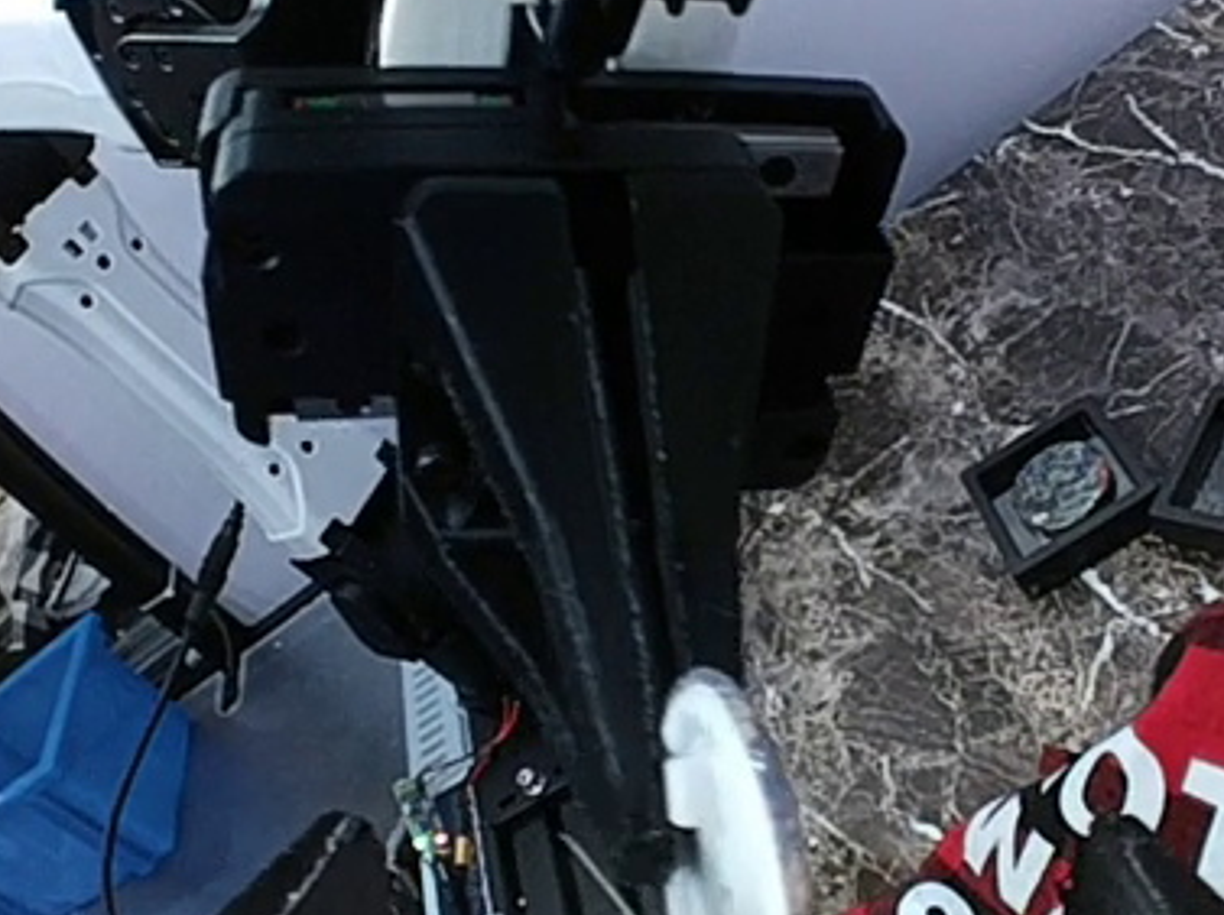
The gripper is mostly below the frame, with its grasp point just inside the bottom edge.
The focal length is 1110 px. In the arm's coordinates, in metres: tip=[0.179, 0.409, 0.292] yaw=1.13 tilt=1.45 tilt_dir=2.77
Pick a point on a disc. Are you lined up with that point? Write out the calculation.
Disc: pixel (722, 864)
Going straight down, the gripper lands at: (732, 875)
Error right in the picture ≈ 0.002 m
Error up in the picture ≈ -0.001 m
Picture right, in the arm's axes = (cos(yaw), sin(yaw)) = (cos(1.13), sin(1.13)) = (0.427, 0.904)
Picture up, in the arm's axes = (-sin(yaw), cos(yaw)) = (-0.904, 0.427)
Move = error right * picture right + error up * picture up = 0.002 * (0.427, 0.904) + (-0.001) * (-0.904, 0.427) = (0.002, 0.001) m
Target = tip + move = (0.179, 0.409) + (0.002, 0.001) = (0.181, 0.410) m
Length of the move = sqrt(0.002^2 + 0.001^2) = 0.002 m
Lined up (within 0.02 m)? 0.002 < 0.02, so yes
